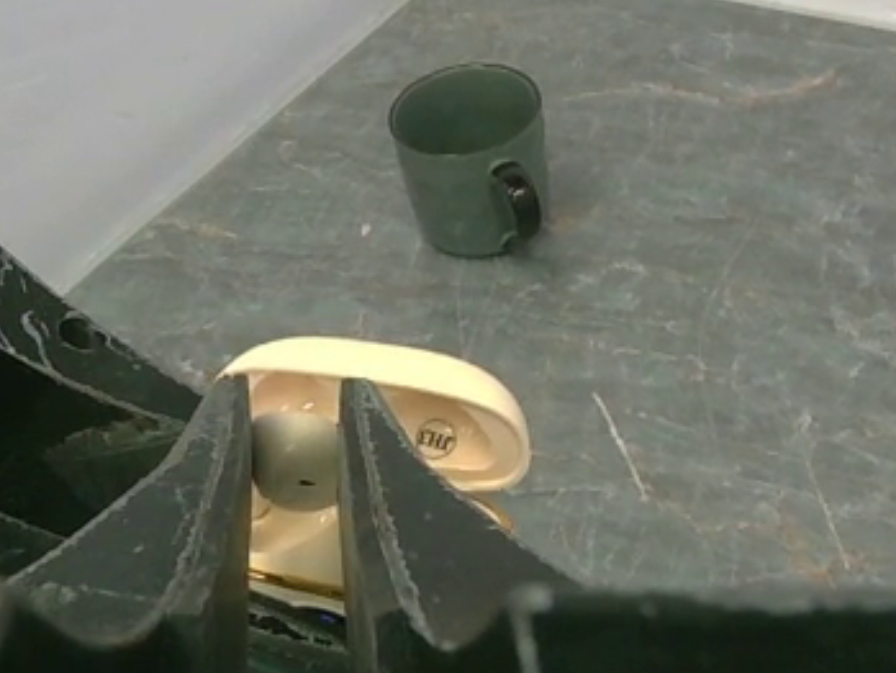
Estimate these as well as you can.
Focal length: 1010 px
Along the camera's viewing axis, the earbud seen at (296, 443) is 15.1cm out.
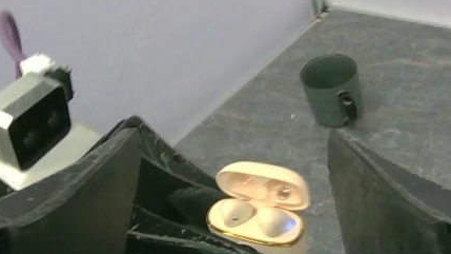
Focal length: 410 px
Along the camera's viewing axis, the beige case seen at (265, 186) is 22.0cm out.
